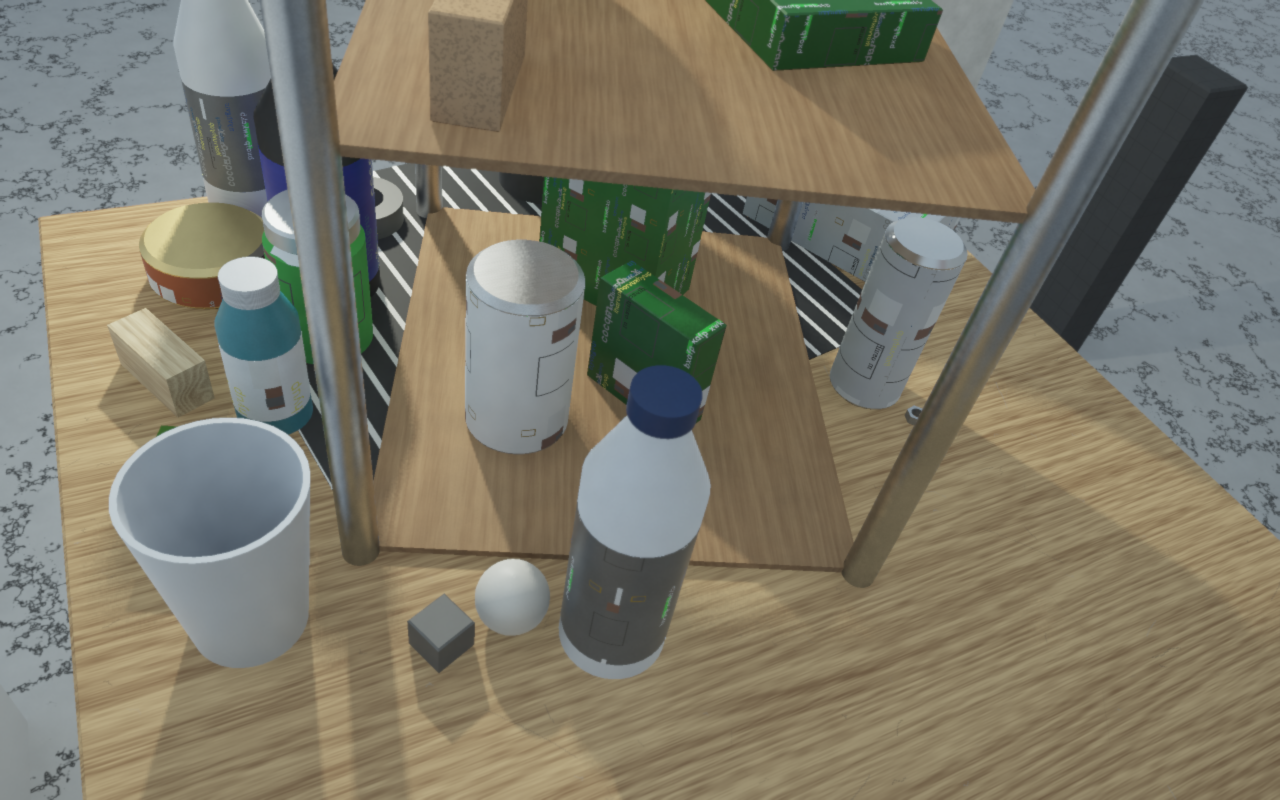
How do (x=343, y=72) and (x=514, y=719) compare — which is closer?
(x=343, y=72)

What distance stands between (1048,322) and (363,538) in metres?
1.63

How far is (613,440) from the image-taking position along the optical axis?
40.0 cm

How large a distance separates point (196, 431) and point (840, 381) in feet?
1.37

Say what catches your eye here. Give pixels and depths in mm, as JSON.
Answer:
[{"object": "can", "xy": [521, 344], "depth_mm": 512}]

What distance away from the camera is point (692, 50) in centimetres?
44.0

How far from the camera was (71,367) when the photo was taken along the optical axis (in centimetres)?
59.0

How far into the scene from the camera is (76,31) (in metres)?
2.22

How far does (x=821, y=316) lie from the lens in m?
0.73

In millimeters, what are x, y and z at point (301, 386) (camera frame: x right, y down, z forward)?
(-204, -8, 561)

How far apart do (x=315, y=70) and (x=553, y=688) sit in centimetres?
31.9

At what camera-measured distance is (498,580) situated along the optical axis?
1.576 ft

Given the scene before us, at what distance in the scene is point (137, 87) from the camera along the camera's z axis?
209.0 cm

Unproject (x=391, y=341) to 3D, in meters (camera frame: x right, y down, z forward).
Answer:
(-0.172, -0.041, 0.645)

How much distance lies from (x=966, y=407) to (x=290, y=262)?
390 millimetres

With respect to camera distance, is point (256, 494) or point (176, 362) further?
point (176, 362)

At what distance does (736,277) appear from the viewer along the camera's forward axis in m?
0.74

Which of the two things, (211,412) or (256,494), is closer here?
(256,494)
